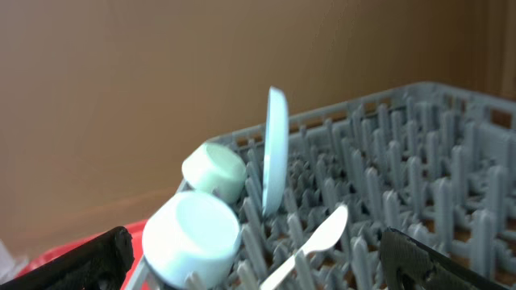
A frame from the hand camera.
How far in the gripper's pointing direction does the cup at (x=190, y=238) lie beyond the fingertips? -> 136 mm.
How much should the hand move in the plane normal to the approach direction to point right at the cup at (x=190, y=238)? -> 69 mm to the left, 133 mm down.
